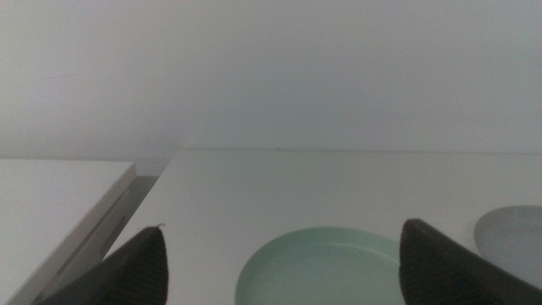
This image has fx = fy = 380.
How far across, left or right, is the green bowl at pixel (326, 267) from the jaws? Tell me briefly.
For the green bowl at pixel (326, 267): 0.052 m to the right.
Distance from the end of the fingers to the grey bowl at pixel (512, 233), please. Tell me briefly.
It's 0.415 m.
By how much should the gripper move forward to bring its tips level with the green bowl at pixel (326, 267)? Tell me briefly.
Still 0.216 m.
